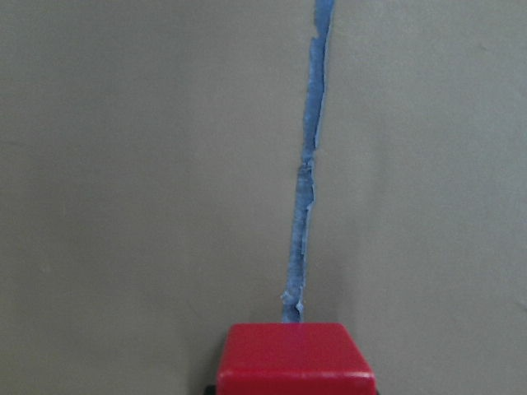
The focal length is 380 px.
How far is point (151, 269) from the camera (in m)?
0.17
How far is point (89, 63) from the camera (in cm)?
18.4
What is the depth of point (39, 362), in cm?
17.1
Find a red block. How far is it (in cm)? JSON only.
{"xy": [269, 358], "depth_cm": 13.1}
